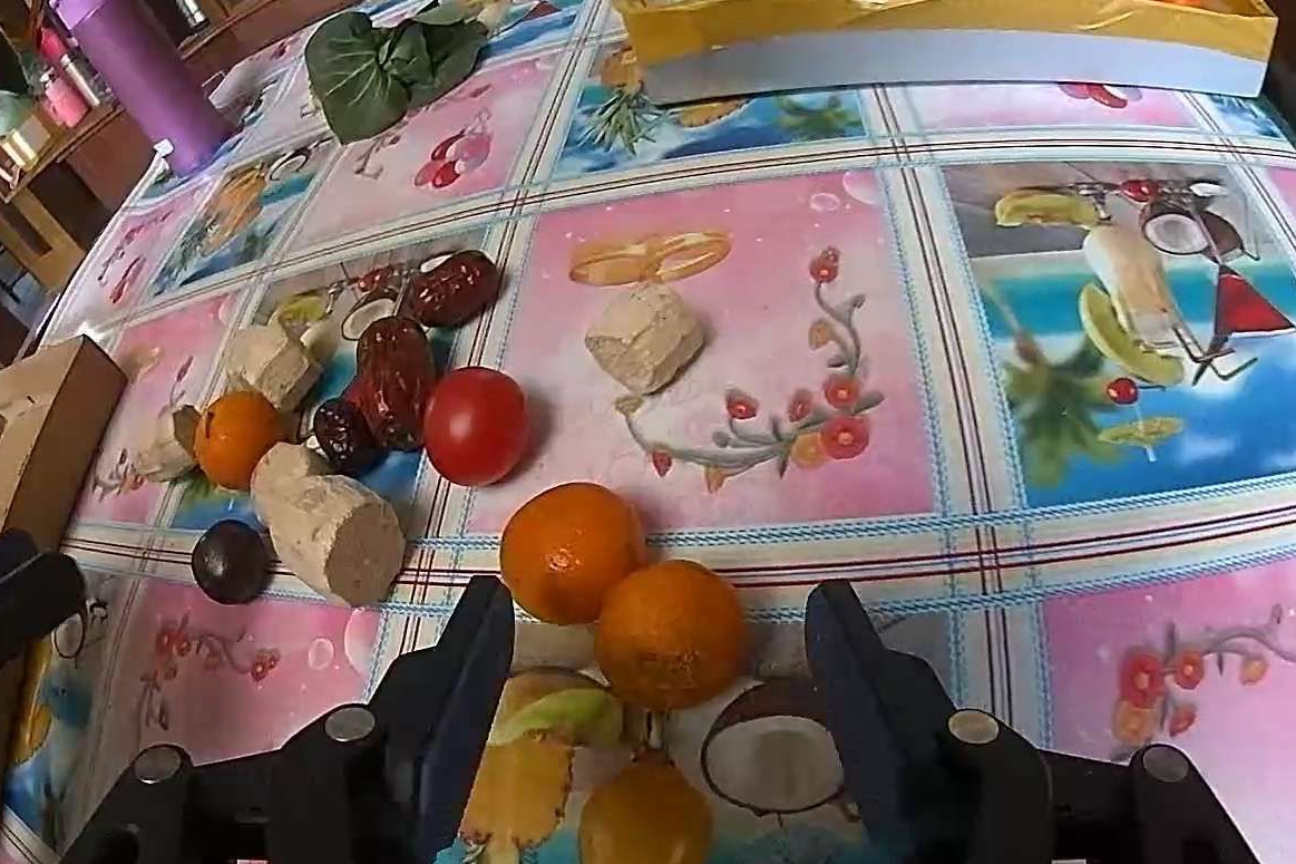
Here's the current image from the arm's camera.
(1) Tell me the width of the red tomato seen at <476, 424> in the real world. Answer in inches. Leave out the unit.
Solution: 1.2
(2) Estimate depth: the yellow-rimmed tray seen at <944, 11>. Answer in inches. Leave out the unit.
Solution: 8.0
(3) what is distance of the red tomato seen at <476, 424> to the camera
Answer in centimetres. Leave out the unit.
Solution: 17.1
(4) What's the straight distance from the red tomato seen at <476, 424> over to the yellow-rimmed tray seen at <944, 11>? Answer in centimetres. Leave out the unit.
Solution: 21.6
